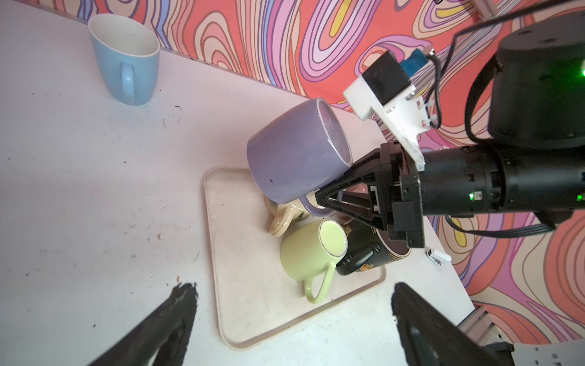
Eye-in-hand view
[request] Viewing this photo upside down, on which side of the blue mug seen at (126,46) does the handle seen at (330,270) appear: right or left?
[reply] Left
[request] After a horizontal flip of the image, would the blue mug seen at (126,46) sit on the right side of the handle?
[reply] Yes
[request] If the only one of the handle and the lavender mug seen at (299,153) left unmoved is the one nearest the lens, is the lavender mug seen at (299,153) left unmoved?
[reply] Yes
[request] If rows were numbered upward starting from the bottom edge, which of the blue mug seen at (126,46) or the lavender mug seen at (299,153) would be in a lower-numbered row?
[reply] The lavender mug
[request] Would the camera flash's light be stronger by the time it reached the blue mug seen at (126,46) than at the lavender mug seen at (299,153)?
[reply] No
